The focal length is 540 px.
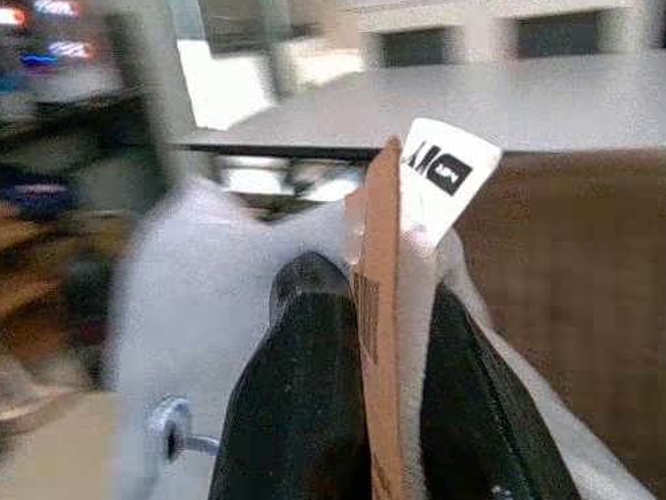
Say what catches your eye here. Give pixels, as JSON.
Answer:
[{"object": "cardboard tag", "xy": [386, 323]}]

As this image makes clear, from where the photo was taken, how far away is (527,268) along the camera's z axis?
23.42 inches

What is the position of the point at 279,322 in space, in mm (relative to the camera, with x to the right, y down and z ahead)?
(-7, 9, 71)

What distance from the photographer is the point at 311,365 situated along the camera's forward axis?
0.208 feet

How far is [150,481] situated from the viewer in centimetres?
11.2

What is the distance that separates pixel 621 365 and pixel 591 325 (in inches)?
1.85

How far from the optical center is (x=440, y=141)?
9.4 cm

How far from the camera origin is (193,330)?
11.9cm

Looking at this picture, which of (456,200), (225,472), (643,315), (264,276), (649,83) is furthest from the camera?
(649,83)

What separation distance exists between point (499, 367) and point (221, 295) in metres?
0.068

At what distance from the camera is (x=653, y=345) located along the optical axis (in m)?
0.543

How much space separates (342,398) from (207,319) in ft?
0.207

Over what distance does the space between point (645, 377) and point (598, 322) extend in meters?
0.066

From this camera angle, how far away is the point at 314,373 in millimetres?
63

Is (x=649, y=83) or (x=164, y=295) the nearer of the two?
(x=164, y=295)

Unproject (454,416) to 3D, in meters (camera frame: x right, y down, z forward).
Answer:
(0.014, 0.019, 0.063)

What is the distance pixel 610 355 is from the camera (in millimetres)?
562

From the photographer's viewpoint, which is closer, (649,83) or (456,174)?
(456,174)
